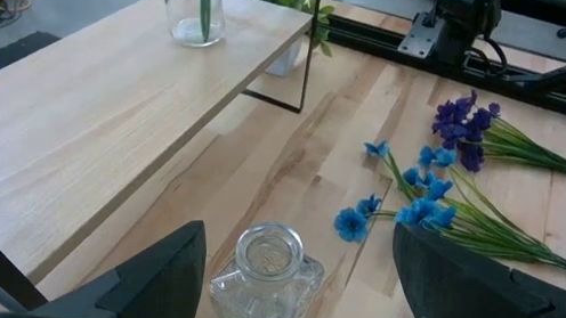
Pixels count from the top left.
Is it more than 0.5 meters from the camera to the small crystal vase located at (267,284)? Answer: Nope
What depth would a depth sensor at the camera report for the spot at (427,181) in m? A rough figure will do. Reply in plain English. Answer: Seen from the camera, the spot at (427,181) lies at a depth of 0.45 meters.
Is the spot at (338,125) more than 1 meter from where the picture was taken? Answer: Nope
